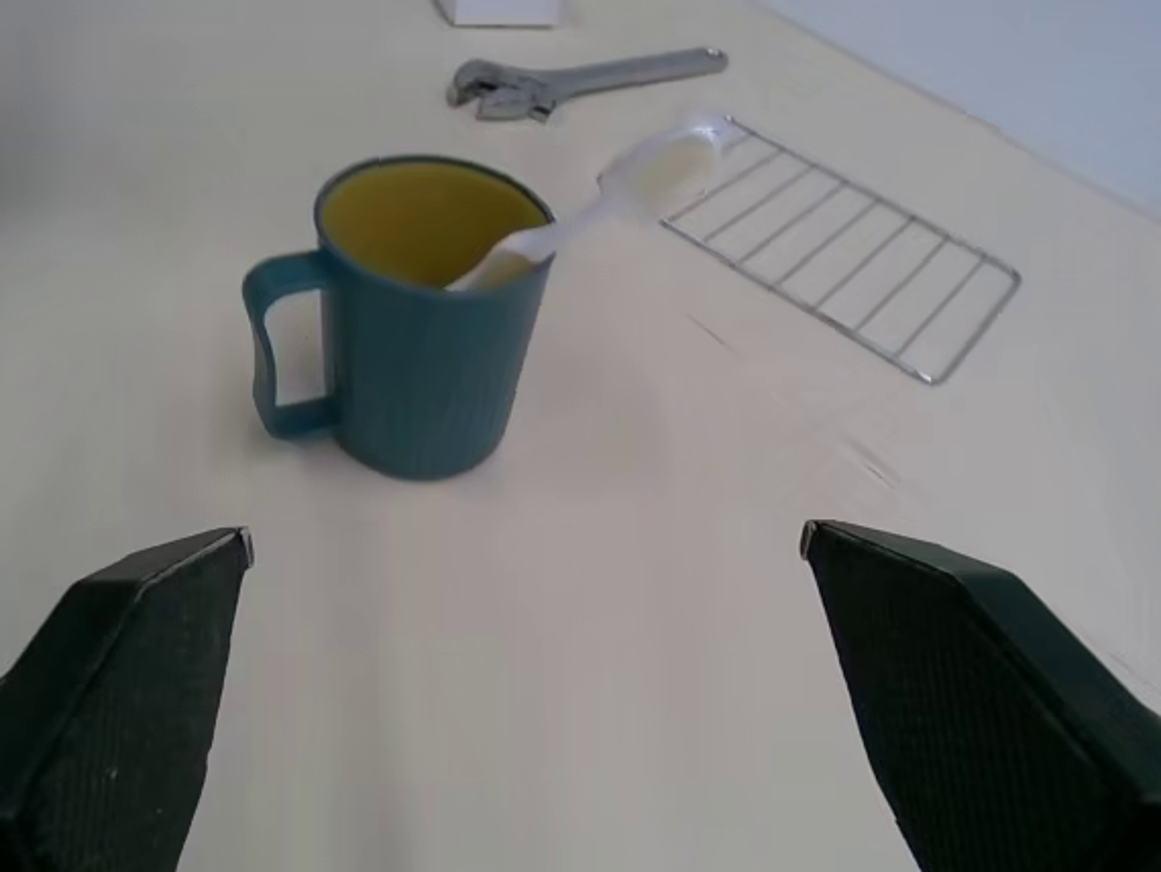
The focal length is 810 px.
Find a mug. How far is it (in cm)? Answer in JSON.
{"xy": [420, 357], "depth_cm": 26.3}
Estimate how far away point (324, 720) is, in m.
0.255
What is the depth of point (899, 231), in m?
0.491
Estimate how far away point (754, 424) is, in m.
0.366
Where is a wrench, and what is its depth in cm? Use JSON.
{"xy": [512, 92], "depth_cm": 50.5}
